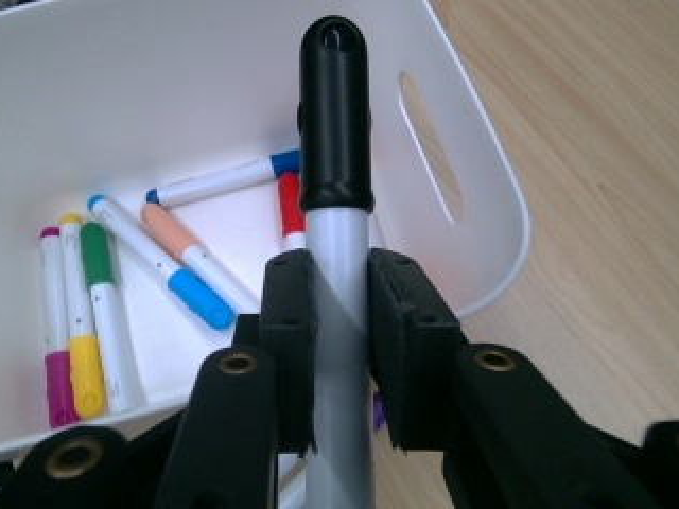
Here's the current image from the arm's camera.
Question: Of the black-capped marker at [336, 213] and the surface at [24, 66], which lies nearer to the camera?
Answer: The black-capped marker at [336, 213]

Question: Of the surface at [629, 374] and the surface at [346, 60], which lies nearer to the camera?
Answer: The surface at [346, 60]

Question: I'd like the distance from the camera to the surface at [291, 232]. Measure in cm.
Answer: About 29.1 centimeters

Question: Camera distance of the surface at [387, 440]? Measure in cm.
Answer: About 26.6 centimeters

Question: how far is it the surface at [346, 60] to the black-capped marker at [336, 213]
Measure in cm.
Answer: About 3.2 centimeters

Question: What's the 3D distance the surface at [489, 338] to the surface at [24, 66]? Measure in cm.
Answer: About 29.4 centimeters

Question: Is the surface at [132, 253] in excess of 16 centimeters from the lens? Write 1 for yes and 0 for no.
Answer: 1

